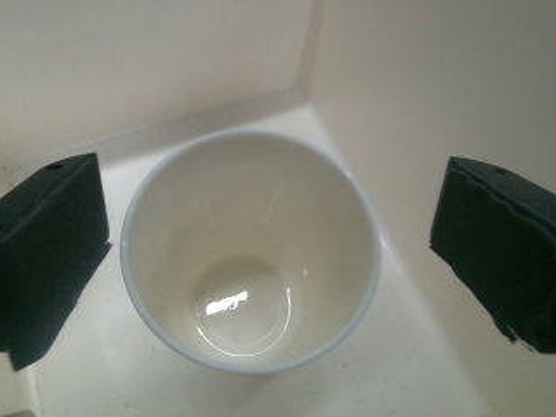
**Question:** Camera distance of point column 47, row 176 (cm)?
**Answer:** 8 centimetres from the camera.

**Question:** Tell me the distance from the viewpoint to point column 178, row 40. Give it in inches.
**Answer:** I'd say 8 inches.

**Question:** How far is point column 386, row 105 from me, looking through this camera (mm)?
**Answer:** Its depth is about 193 millimetres.

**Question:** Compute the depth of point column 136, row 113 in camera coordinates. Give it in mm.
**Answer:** It's about 230 millimetres away.

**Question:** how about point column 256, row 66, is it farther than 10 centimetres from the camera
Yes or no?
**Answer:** yes

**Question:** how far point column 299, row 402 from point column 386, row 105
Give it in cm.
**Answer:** 15 centimetres

